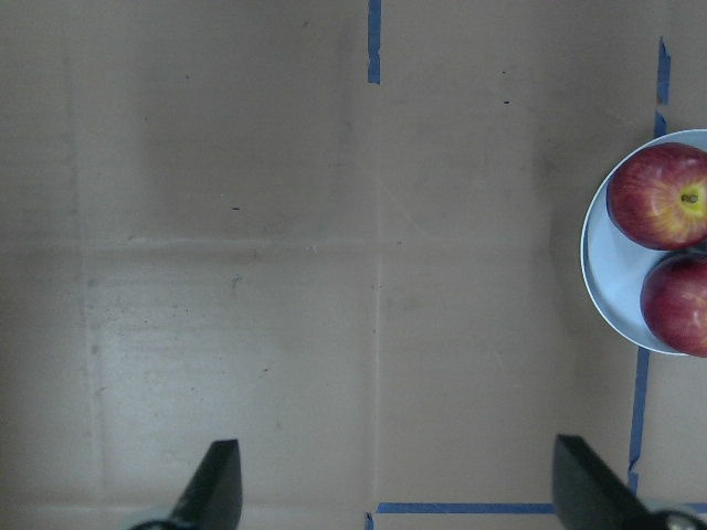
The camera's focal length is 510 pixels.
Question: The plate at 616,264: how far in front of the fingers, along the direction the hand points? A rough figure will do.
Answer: Estimated 27 cm.

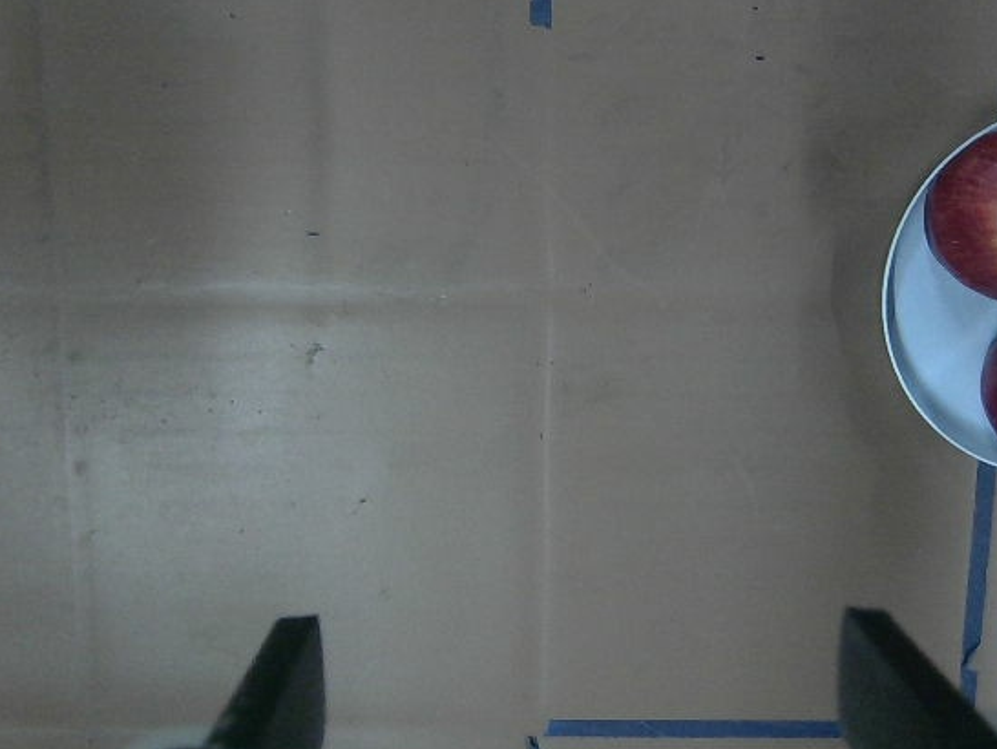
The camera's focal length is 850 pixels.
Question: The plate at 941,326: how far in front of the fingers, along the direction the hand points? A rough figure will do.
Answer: Estimated 27 cm.

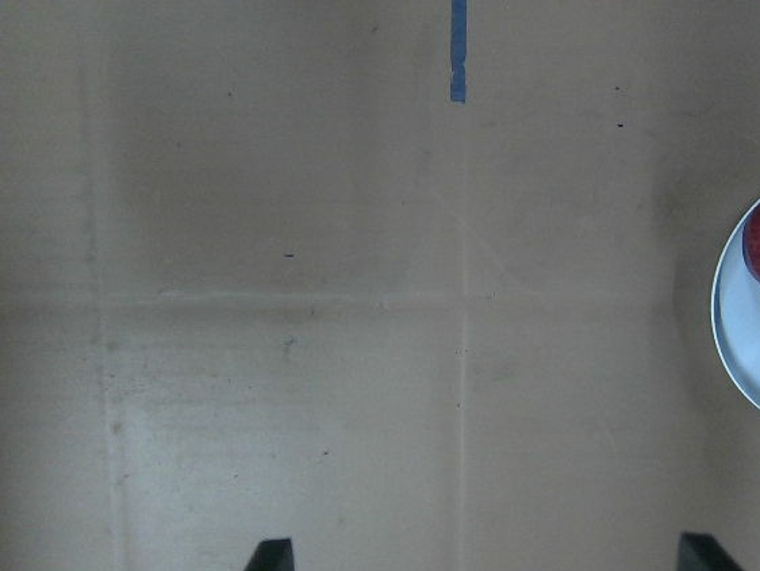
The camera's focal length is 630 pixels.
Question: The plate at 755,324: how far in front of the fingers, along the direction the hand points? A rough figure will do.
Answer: Estimated 27 cm.

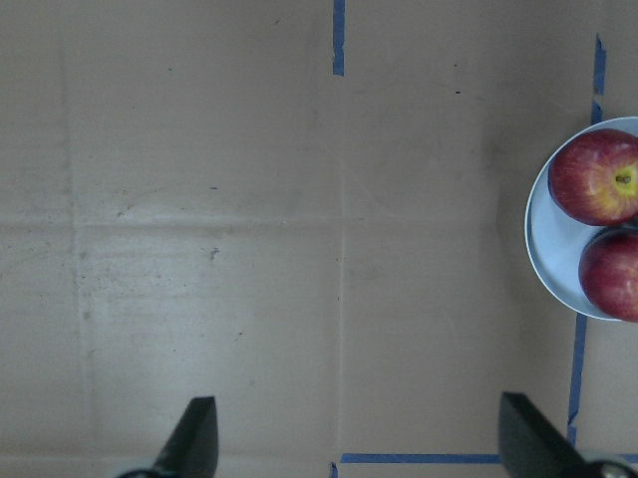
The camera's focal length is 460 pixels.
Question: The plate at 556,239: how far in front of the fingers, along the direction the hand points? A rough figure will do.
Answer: Estimated 27 cm.

